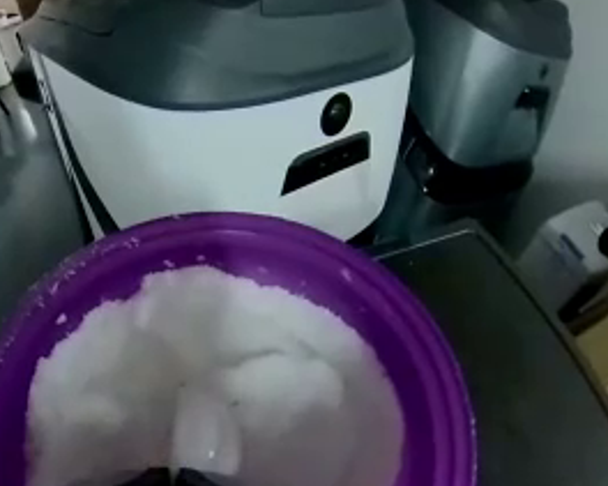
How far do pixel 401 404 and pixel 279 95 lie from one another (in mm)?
318

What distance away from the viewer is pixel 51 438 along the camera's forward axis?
0.095m

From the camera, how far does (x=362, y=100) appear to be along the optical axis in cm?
45.1

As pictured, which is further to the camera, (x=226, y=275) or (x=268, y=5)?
(x=268, y=5)

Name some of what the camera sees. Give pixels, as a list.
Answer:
- thin clear scoop (203, 438)

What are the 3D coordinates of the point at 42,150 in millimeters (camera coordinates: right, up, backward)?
(-1823, 763, -2044)

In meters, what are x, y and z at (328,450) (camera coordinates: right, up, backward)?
(0.014, -0.080, -0.126)

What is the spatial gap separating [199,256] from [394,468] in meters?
0.120

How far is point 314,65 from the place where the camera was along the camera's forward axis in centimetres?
37.1

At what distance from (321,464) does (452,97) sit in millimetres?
820

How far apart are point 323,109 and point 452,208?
626 mm

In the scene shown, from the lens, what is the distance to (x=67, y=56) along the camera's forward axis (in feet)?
1.046

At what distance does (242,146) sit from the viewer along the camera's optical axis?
37.4cm

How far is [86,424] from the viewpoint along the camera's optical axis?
105 millimetres

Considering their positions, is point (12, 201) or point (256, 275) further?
point (12, 201)

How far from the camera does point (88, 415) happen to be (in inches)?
4.23

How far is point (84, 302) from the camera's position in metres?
0.125

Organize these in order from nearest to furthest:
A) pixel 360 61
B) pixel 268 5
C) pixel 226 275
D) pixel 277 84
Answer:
pixel 226 275 < pixel 268 5 < pixel 277 84 < pixel 360 61
